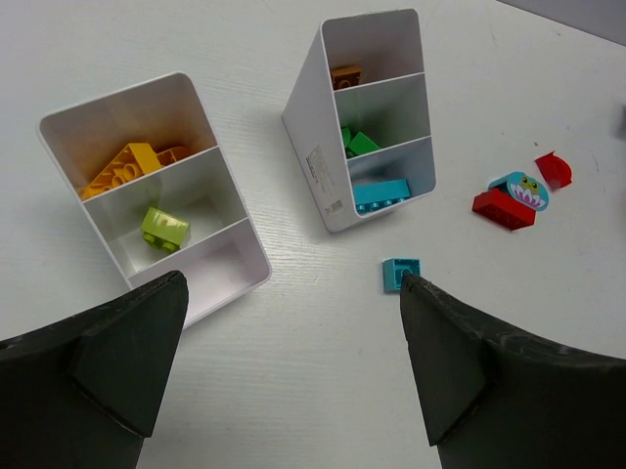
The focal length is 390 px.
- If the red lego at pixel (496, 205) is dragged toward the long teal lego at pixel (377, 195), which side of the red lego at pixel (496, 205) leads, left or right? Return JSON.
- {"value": "left"}
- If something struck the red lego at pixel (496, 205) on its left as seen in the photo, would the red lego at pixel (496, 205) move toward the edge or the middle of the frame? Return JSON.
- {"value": "the edge"}
